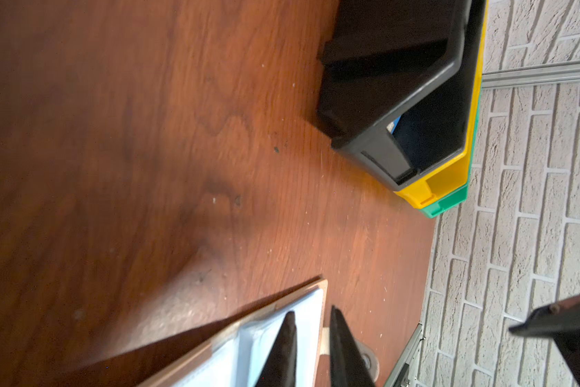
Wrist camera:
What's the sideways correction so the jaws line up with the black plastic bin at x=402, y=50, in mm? 44 millimeters to the right.
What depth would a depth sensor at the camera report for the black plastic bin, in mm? I'd say 120 millimeters.
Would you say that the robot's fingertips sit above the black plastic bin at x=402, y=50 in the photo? No.
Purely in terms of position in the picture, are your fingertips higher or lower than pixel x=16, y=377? In the picture, the fingertips appear higher than pixel x=16, y=377.
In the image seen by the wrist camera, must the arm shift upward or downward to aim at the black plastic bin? Up, in its own frame.
